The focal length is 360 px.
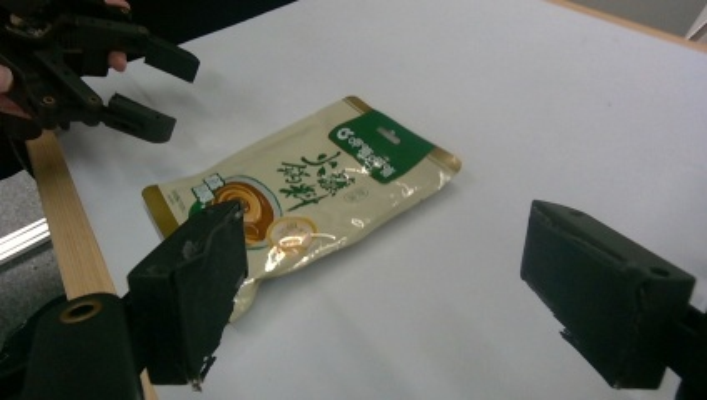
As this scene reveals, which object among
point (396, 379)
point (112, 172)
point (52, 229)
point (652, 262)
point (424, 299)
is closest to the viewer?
point (652, 262)

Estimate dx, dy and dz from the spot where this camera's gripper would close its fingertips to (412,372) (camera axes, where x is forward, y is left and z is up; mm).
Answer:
(68, -21, -80)

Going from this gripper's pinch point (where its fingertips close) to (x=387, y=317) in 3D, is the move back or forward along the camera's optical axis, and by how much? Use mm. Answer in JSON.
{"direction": "forward", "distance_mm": 86}

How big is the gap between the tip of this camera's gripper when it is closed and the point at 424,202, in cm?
13.8

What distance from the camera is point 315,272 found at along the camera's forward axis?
217 mm

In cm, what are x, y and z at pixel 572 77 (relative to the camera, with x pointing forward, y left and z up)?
(32.2, -19.7, 10.9)

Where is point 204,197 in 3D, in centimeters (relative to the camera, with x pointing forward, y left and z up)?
(23.9, 9.8, 0.1)

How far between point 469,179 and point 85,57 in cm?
29.7

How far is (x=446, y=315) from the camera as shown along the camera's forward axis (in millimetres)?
198

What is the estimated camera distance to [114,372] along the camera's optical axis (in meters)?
0.05

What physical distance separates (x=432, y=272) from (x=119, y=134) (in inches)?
10.96

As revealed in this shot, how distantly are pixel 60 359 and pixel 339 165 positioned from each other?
21.6 cm

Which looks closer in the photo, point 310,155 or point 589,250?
point 589,250

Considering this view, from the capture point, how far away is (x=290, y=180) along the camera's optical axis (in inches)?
9.69

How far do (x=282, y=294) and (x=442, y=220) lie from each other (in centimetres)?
11.0

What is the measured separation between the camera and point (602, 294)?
0.07 metres

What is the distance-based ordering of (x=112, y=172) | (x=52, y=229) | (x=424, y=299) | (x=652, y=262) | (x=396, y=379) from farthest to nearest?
1. (x=112, y=172)
2. (x=52, y=229)
3. (x=424, y=299)
4. (x=396, y=379)
5. (x=652, y=262)

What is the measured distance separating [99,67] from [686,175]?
1.440 feet

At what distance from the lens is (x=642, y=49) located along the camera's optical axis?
0.34 m

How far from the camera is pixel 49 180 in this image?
0.28m

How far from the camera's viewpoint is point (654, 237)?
22.1 centimetres

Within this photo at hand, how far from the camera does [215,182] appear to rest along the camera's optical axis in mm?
251

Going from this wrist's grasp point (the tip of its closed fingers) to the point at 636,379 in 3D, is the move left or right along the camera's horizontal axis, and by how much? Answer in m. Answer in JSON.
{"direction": "right", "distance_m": 0.042}

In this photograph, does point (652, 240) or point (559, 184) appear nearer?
point (652, 240)

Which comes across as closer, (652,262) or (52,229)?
(652,262)

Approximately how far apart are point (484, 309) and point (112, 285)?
220 millimetres

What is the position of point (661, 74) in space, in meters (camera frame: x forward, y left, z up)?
(0.318, -0.273, 0.111)
